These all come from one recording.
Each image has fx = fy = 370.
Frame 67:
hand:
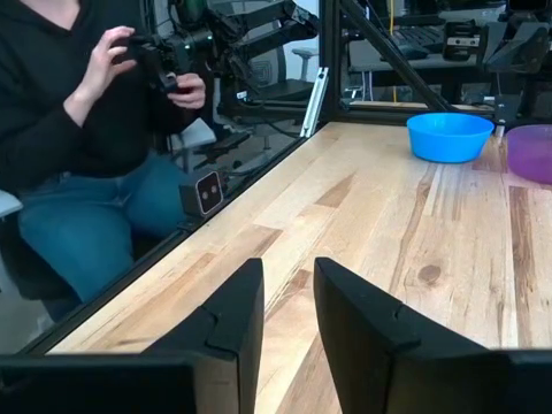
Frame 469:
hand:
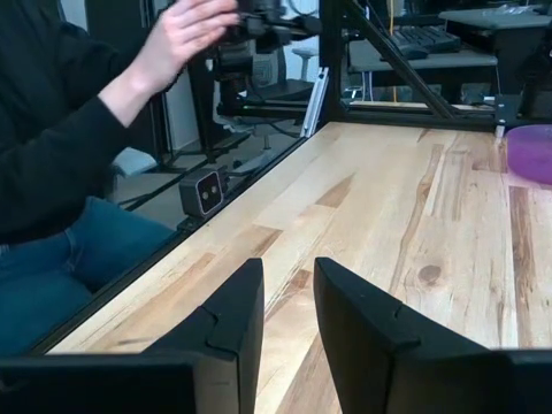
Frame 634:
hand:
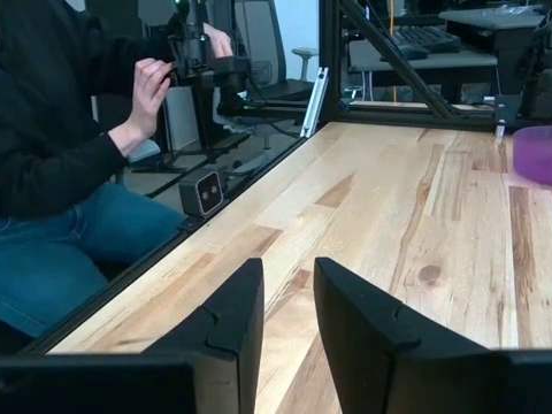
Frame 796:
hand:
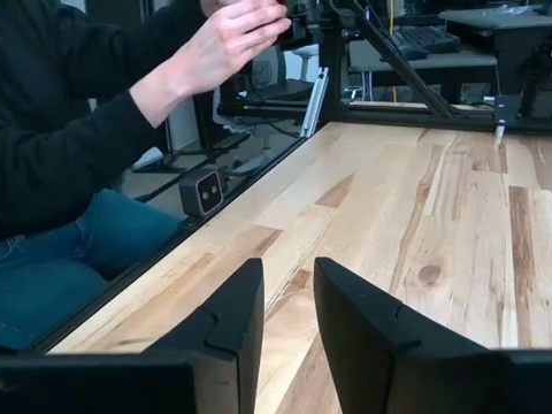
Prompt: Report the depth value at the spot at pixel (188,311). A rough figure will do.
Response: In this image, the depth of the spot at pixel (188,311) is roughly 32 centimetres.

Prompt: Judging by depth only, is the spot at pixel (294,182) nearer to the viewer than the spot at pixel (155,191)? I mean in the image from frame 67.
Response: Yes.

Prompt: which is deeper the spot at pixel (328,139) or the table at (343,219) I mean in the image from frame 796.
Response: From the camera's viewpoint, the farther of the spot at pixel (328,139) and the table at (343,219) is the spot at pixel (328,139).

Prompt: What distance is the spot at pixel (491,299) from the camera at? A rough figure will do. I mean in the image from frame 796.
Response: From where the picture was taken, the spot at pixel (491,299) is about 32 centimetres away.

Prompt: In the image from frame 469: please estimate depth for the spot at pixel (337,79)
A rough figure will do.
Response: The image puts the spot at pixel (337,79) at a depth of 79 centimetres.

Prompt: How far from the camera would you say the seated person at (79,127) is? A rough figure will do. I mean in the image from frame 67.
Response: The seated person at (79,127) sits 58 centimetres from the camera.

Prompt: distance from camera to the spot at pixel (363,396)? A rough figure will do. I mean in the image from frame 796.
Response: By my estimate, the spot at pixel (363,396) is 7 centimetres from the camera.

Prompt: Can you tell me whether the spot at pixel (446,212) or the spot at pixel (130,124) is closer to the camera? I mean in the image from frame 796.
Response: Between the spot at pixel (446,212) and the spot at pixel (130,124), the one closer to the camera is the spot at pixel (130,124).

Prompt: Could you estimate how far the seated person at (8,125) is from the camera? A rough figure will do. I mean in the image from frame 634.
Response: Measured from the camera, the seated person at (8,125) is 50 centimetres away.

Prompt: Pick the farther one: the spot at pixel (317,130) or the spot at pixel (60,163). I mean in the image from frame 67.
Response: When the spot at pixel (317,130) and the spot at pixel (60,163) are compared by camera distance, the farther is the spot at pixel (317,130).

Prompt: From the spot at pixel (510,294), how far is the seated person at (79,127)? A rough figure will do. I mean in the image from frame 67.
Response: Taking depth into account, the spot at pixel (510,294) and the seated person at (79,127) are 61 centimetres apart.

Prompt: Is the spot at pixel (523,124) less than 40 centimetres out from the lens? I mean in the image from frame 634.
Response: No.

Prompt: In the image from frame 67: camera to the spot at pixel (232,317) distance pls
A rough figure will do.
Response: Seen from the camera, the spot at pixel (232,317) lies at a depth of 7 centimetres.

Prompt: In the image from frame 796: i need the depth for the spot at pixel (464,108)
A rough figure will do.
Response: The spot at pixel (464,108) sits 77 centimetres from the camera.

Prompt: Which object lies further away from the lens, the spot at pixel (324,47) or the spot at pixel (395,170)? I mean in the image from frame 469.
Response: In terms of distance to the camera, between the spot at pixel (324,47) and the spot at pixel (395,170) the larger belongs to the spot at pixel (324,47).

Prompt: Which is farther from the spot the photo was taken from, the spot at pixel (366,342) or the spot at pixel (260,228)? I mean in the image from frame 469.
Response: Of the spot at pixel (366,342) and the spot at pixel (260,228), the more remote from the camera is the spot at pixel (260,228).

